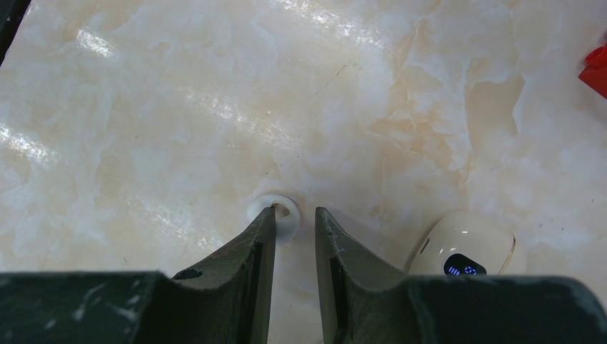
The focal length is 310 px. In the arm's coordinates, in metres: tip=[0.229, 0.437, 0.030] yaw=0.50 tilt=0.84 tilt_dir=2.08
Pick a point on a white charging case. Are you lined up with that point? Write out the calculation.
White charging case: pixel (469, 246)
Going straight down, the gripper lands at: (296, 212)
Gap right in the image ≈ 0.079 m
Gap up in the image ≈ -0.012 m
Image right, in the arm's axes = (cos(yaw), sin(yaw)) = (cos(0.50), sin(0.50)) = (0.878, 0.479)
Image up, in the arm's axes = (-sin(yaw), cos(yaw)) = (-0.479, 0.878)
Move = gap right * image right + gap up * image up = 0.079 * (0.878, 0.479) + (-0.012) * (-0.479, 0.878) = (0.075, 0.027) m
New position = tip + move = (0.229, 0.437) + (0.075, 0.027) = (0.304, 0.464) m
Length of the move = sqrt(0.075^2 + 0.027^2) = 0.080 m
Lined up (within 0.02 m)? 0.080 >= 0.02, so no
